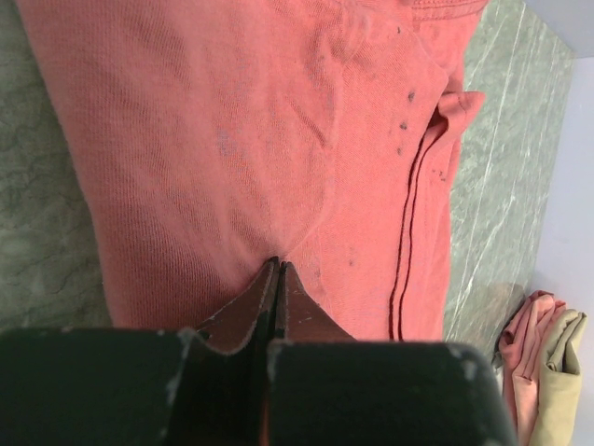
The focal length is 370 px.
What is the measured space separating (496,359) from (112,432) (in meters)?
0.621

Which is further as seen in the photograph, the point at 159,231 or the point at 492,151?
the point at 492,151

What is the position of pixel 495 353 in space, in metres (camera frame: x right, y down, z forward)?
(0.298, 0.195, 0.542)

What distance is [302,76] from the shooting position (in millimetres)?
137

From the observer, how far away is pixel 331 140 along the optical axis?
15.5 centimetres

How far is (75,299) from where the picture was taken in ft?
0.333

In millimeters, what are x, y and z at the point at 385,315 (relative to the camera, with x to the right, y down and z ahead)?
(56, 59, 230)

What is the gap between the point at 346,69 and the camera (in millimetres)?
154

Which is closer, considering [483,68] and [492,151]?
[483,68]

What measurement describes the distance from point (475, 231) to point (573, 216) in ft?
1.325

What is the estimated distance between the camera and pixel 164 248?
3.98 inches

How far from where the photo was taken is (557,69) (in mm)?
496

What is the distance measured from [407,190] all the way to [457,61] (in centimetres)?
8.8

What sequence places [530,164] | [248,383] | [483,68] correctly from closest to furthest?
[248,383], [483,68], [530,164]

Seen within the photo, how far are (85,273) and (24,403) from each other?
0.268 feet

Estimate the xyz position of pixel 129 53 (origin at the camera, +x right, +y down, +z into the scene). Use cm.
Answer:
(-4.1, -4.1, 8.7)

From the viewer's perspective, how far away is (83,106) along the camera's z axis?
0.273ft

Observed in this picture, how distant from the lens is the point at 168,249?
10.2 cm

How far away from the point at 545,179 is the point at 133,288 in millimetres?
658

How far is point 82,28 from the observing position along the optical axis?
80mm

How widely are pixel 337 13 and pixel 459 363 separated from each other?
0.468ft

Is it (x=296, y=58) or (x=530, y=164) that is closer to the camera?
(x=296, y=58)

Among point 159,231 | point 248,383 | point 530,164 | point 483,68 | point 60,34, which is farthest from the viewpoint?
point 530,164
